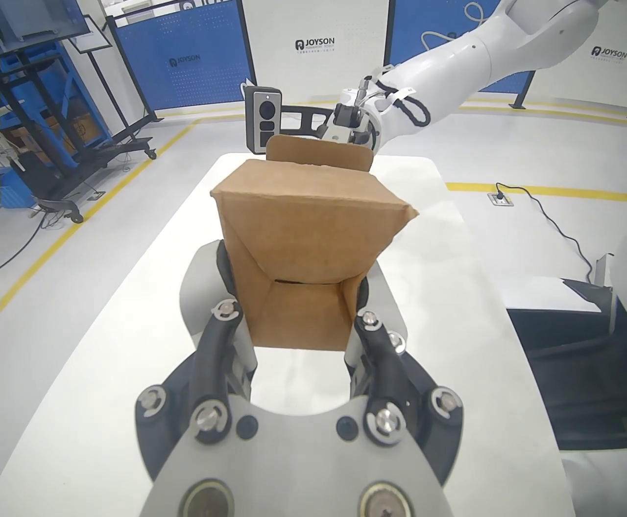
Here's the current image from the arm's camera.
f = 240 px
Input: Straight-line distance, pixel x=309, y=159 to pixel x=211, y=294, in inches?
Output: ~3.2 in
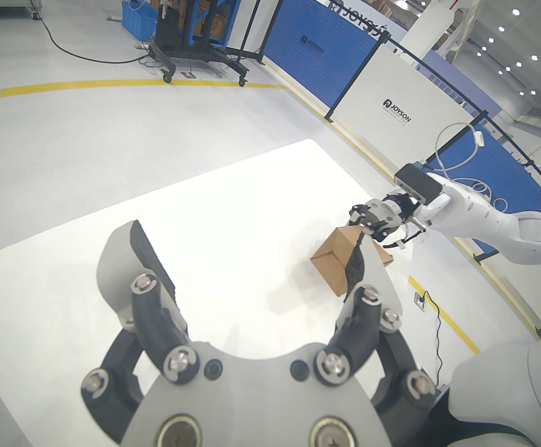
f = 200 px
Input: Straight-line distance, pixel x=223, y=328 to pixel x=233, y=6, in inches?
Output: ~136.0 in
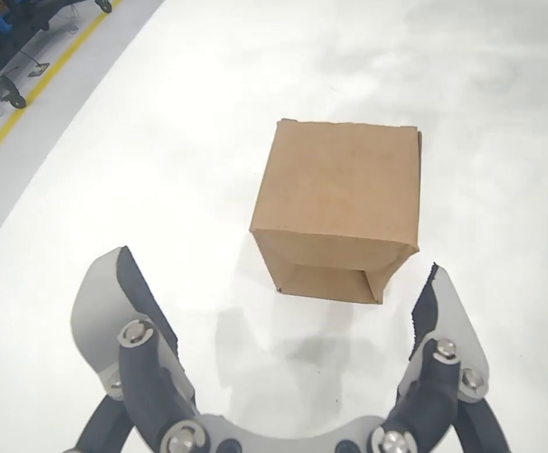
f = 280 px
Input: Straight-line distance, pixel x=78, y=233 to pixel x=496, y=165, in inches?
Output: ~14.8 in
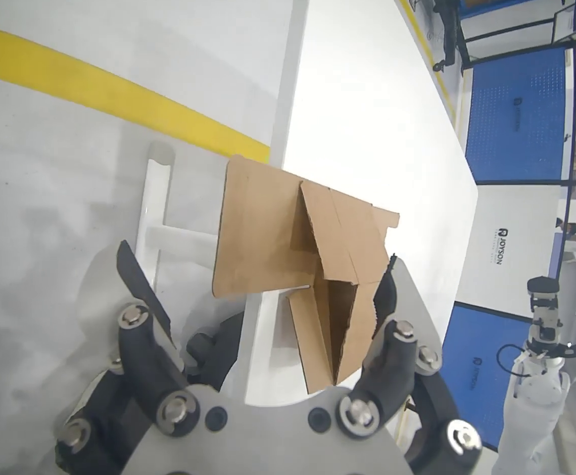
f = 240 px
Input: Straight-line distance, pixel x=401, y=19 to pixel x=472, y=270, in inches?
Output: ~134.9 in
